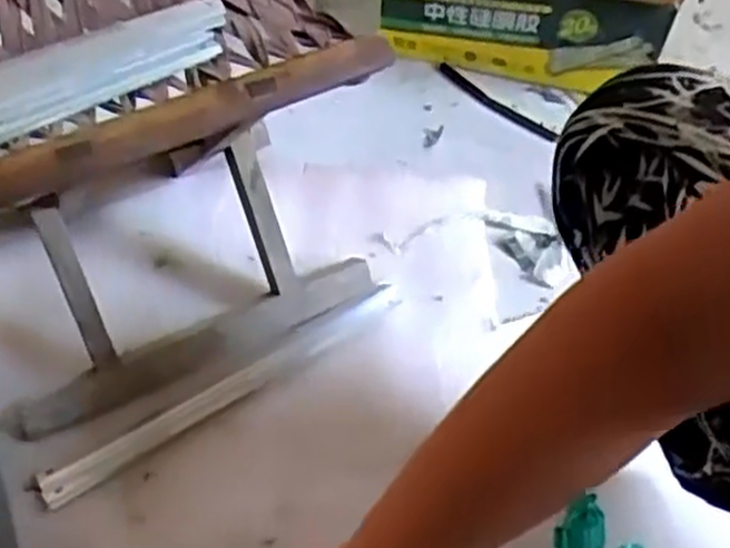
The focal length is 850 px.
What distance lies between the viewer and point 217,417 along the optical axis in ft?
2.24

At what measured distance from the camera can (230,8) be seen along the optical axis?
0.62 meters

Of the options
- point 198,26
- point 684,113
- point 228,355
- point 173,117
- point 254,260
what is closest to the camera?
point 684,113

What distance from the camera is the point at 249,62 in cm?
57.1

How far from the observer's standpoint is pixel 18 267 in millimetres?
777

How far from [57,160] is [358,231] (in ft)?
1.22

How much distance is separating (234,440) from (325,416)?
0.08 meters

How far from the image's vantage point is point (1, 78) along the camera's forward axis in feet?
1.80

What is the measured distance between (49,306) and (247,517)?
28.4 centimetres

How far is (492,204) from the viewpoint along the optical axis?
86.4cm

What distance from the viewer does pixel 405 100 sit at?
0.95 m

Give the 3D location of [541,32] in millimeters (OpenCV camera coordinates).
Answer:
(194, -265, 940)

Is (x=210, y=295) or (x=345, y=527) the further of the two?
(x=210, y=295)

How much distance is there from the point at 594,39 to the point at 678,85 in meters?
0.50

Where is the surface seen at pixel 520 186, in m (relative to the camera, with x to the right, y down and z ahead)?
(0.160, -0.090, 0.882)

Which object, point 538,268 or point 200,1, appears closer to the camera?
point 200,1

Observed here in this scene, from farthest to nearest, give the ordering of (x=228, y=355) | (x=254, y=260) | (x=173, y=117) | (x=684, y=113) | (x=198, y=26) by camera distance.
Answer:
(x=254, y=260) > (x=228, y=355) > (x=198, y=26) > (x=173, y=117) > (x=684, y=113)

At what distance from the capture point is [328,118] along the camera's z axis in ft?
2.95

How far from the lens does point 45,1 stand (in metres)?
0.61

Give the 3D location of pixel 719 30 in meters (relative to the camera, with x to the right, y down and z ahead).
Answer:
(0.443, -0.304, 1.075)

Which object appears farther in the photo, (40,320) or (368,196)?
(368,196)

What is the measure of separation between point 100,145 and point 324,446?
0.965ft

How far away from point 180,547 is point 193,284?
25.5 centimetres
